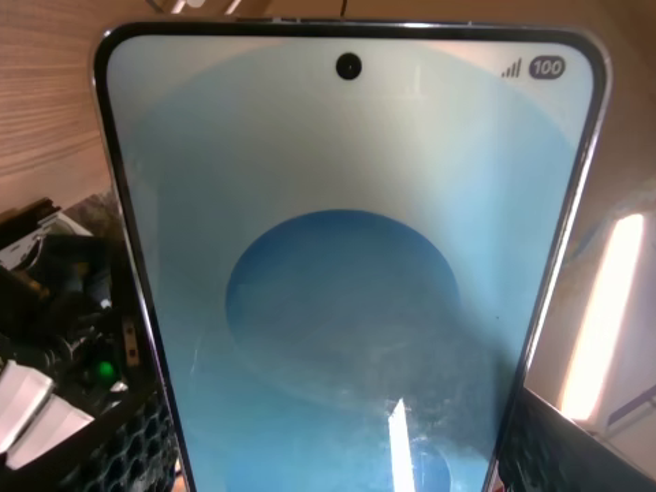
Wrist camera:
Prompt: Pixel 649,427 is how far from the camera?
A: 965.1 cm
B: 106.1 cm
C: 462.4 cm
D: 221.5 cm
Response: D

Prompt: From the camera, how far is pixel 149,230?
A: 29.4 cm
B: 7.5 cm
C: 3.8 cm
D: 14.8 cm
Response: B

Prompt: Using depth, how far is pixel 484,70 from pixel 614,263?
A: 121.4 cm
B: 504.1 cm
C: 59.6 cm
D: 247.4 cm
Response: D

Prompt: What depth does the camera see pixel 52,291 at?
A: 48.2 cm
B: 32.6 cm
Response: A

